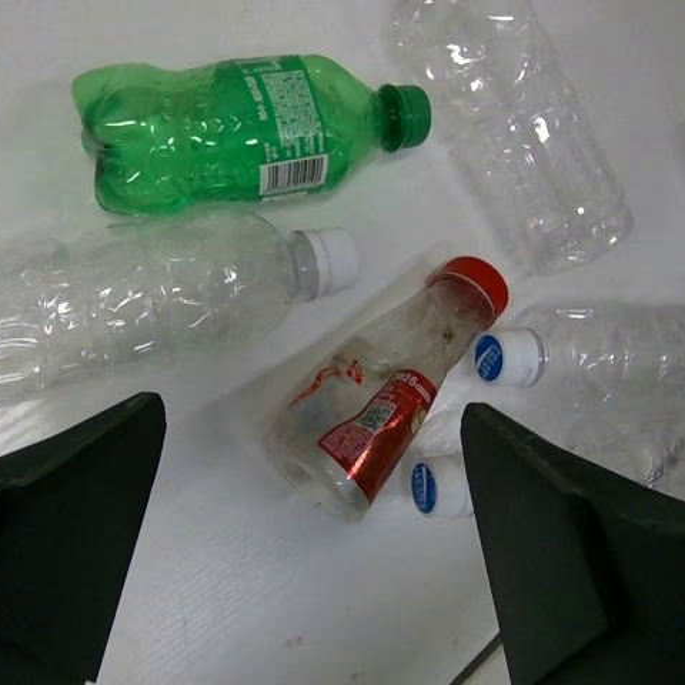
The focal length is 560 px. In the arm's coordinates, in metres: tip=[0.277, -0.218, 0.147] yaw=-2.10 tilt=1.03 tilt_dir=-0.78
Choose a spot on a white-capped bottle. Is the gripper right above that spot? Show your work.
White-capped bottle: pixel (604, 350)
Going straight down, the gripper lands at: (216, 406)
Error right in the picture ≈ 0.199 m
Error up in the picture ≈ 0.031 m
Picture right, in the arm's axes = (cos(yaw), sin(yaw)) = (cos(-2.10), sin(-2.10)) = (-0.505, -0.863)
Picture up, in the arm's axes = (-sin(yaw), cos(yaw)) = (0.863, -0.505)
Move = error right × picture right + error up × picture up = 0.199 × (-0.505, -0.863) + 0.031 × (0.863, -0.505) = (-0.074, -0.187) m
Target = tip + move = (0.277, -0.218) + (-0.074, -0.187) = (0.203, -0.405) m
Length of the move = √((-0.074)² + (-0.187)²) = 0.201 m
Lined up (within 0.02 m)? 0.201 ≥ 0.02, so no
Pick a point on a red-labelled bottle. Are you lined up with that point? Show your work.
Red-labelled bottle: pixel (350, 424)
Going straight down, the gripper lands at: (216, 406)
Error right in the picture ≈ 0.045 m
Error up in the picture ≈ -0.007 m
Picture right, in the arm's axes = (cos(yaw), sin(yaw)) = (cos(-2.10), sin(-2.10)) = (-0.505, -0.863)
Picture up, in the arm's axes = (-sin(yaw), cos(yaw)) = (0.863, -0.505)
Move = error right × picture right + error up × picture up = 0.045 × (-0.505, -0.863) + (-0.007) × (0.863, -0.505) = (-0.029, -0.035) m
Target = tip + move = (0.277, -0.218) + (-0.029, -0.035) = (0.248, -0.253) m
Length of the move = √((-0.029)² + (-0.035)²) = 0.045 m
Lined up (within 0.02 m)? 0.045 ≥ 0.02, so no
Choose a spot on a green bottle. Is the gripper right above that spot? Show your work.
Green bottle: pixel (261, 129)
Going straight down, the gripper lands at: (216, 406)
Error right in the picture ≈ 0.003 m
Error up in the picture ≈ 0.111 m
Picture right, in the arm's axes = (cos(yaw), sin(yaw)) = (cos(-2.10), sin(-2.10)) = (-0.505, -0.863)
Picture up, in the arm's axes = (-sin(yaw), cos(yaw)) = (0.863, -0.505)
Move = error right × picture right + error up × picture up = 0.003 × (-0.505, -0.863) + 0.111 × (0.863, -0.505) = (0.094, -0.059) m
Target = tip + move = (0.277, -0.218) + (0.094, -0.059) = (0.371, -0.277) m
Length of the move = √(0.094² + (-0.059)²) = 0.111 m
Lined up (within 0.02 m)? 0.111 ≥ 0.02, so no
